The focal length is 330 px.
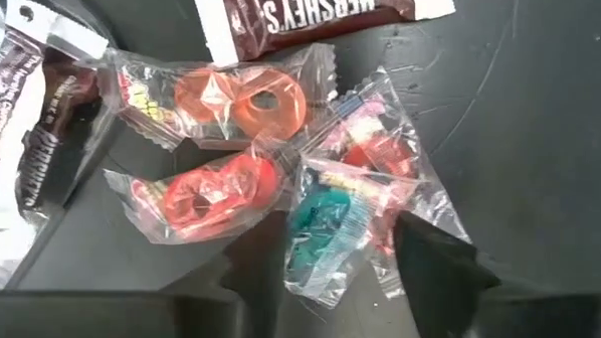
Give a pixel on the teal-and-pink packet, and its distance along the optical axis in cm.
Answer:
(318, 213), 10.3 cm

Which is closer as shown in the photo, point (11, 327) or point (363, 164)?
point (11, 327)

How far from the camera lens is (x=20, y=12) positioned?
0.340 ft

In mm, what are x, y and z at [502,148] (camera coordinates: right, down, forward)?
(74, -8, 117)

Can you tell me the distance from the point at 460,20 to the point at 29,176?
0.157 metres

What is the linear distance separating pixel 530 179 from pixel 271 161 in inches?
3.77

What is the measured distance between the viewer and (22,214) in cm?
11.9

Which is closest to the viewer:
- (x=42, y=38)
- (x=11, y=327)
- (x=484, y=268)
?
(x=11, y=327)

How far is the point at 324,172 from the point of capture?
10.3 centimetres

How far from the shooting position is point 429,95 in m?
0.114

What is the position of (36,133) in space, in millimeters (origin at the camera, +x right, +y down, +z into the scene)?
(-87, -12, 108)

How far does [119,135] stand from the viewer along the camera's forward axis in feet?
0.418

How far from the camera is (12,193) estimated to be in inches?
4.41

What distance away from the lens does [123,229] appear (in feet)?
0.451

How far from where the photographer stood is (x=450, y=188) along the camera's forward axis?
12.2 cm

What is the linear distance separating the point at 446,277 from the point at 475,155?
0.065 m

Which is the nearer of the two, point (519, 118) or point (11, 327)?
point (11, 327)

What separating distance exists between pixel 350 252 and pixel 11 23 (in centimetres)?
12.9
